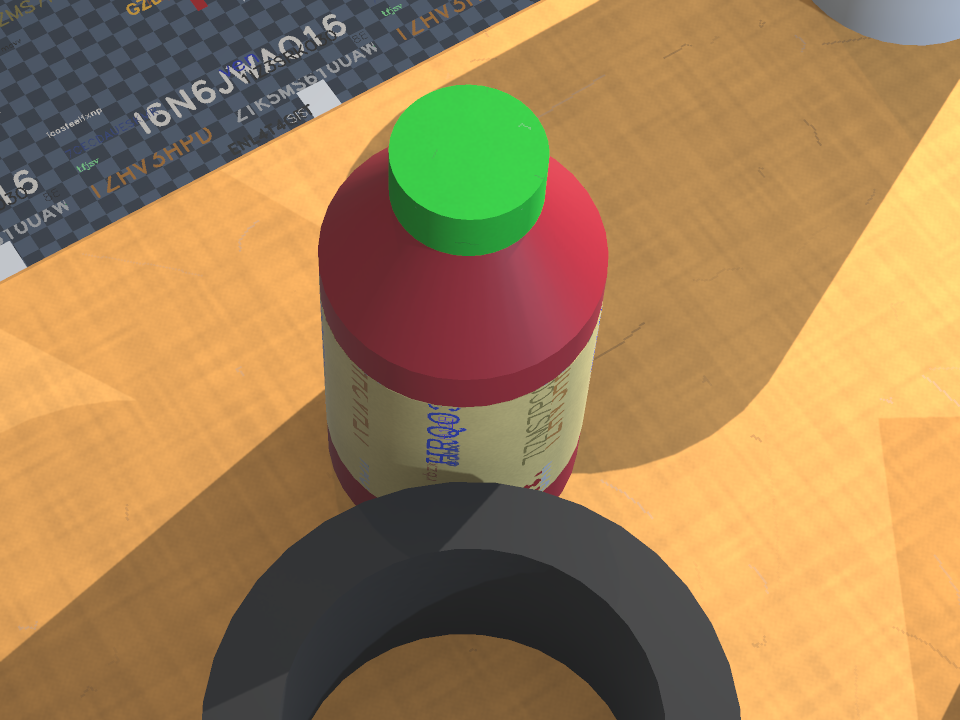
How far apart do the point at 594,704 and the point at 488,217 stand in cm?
13.2

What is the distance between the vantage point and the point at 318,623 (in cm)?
45.4

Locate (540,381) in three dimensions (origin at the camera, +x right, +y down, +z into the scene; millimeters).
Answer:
(12, 4, 450)

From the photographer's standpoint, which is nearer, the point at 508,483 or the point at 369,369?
the point at 369,369

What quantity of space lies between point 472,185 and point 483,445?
0.07 metres

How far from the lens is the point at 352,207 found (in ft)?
1.46

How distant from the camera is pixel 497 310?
434 mm

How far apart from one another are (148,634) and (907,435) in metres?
0.18

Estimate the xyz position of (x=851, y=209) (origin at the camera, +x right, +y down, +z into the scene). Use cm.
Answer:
(9.2, -3.7, 55.9)

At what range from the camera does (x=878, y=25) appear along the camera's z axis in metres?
0.58

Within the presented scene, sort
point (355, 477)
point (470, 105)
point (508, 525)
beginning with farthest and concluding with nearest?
point (355, 477)
point (508, 525)
point (470, 105)

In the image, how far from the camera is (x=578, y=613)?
472 millimetres

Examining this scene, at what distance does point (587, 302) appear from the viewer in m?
0.45

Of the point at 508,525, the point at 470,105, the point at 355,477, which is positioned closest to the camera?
the point at 470,105

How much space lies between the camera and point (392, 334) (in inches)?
17.27

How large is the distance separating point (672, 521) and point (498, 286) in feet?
0.35

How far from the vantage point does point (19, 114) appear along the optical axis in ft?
5.01

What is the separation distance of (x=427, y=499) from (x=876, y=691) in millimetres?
113

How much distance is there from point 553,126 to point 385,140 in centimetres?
4.2

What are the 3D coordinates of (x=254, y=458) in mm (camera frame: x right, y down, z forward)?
(-52, 23, 521)

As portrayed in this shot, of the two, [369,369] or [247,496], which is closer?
[369,369]

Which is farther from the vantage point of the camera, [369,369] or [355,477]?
[355,477]

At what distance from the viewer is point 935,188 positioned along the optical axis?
56.3 centimetres
